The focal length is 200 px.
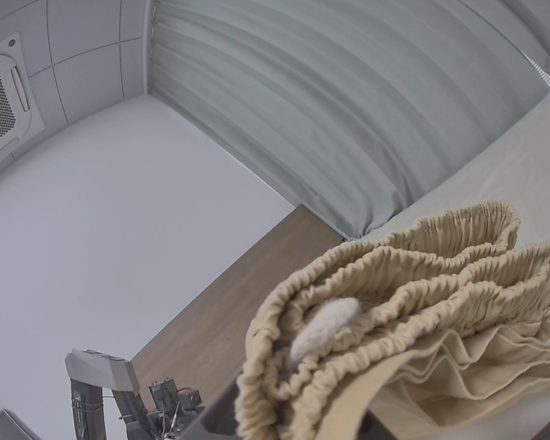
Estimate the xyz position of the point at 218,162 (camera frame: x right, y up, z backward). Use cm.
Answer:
(-43.4, 44.8, -156.3)

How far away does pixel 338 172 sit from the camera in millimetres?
1200

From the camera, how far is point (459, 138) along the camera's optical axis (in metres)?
0.69

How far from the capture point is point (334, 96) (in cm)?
97.4

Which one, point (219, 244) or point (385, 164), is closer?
point (385, 164)

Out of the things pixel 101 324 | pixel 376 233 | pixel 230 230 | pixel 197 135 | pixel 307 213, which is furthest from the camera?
pixel 197 135

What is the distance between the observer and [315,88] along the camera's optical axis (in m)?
1.00

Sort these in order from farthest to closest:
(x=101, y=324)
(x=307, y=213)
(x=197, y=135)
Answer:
(x=197, y=135)
(x=307, y=213)
(x=101, y=324)

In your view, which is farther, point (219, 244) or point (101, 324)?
point (219, 244)

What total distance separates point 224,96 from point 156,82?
0.99 m

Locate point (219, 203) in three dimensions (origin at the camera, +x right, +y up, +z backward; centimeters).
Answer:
(-37.0, 11.2, -135.0)

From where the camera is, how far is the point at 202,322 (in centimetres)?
86.7

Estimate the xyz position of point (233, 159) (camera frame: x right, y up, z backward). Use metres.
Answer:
(-0.334, 0.492, -1.632)

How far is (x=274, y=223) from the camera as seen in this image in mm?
1392

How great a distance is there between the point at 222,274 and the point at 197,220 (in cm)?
39.8

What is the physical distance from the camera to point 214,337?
84.0 centimetres

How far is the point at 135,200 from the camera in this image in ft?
3.86

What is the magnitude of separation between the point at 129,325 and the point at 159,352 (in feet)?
0.66

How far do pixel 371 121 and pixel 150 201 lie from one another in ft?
4.42

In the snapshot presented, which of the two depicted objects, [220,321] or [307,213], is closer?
[220,321]

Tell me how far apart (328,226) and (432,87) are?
3.383 feet

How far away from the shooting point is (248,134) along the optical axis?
4.705 ft

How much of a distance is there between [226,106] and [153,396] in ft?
5.36
